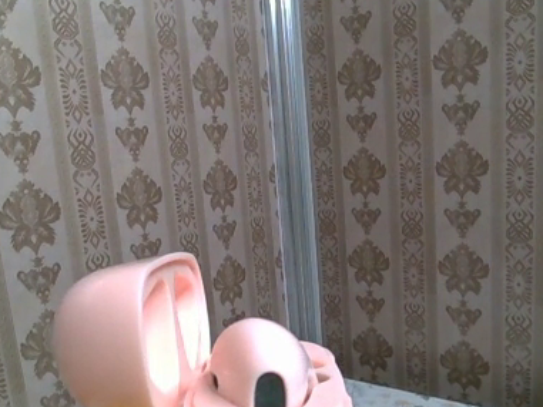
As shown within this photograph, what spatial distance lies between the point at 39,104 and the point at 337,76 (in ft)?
1.40

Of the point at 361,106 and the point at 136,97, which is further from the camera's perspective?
the point at 361,106

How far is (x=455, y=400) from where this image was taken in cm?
76.9

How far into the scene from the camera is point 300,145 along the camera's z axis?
0.86 metres

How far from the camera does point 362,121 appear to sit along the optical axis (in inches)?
31.82

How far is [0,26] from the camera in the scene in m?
0.53

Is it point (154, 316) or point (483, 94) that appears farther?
point (483, 94)

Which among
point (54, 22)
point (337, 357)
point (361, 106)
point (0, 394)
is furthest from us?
point (337, 357)

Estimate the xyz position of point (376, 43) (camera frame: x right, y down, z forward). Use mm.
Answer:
(143, -216, 781)

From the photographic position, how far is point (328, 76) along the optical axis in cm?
83.4

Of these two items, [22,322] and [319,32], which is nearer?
[22,322]

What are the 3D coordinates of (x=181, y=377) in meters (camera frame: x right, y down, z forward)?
(-0.013, 0.025, 0.077)

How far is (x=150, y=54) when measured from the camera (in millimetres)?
677

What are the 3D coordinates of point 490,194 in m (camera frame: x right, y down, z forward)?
(0.276, -0.010, 0.709)

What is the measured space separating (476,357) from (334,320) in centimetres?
22.6

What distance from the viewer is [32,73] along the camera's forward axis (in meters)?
0.56

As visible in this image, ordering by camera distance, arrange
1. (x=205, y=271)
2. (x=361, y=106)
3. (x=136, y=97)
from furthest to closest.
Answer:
(x=361, y=106) → (x=205, y=271) → (x=136, y=97)

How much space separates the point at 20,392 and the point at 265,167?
468 millimetres

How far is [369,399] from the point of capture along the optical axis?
0.72 metres

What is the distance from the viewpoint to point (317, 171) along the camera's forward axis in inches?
34.12

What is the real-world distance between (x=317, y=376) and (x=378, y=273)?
0.77m

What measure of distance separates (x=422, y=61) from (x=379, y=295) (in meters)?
0.33

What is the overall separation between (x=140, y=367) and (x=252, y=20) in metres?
0.81
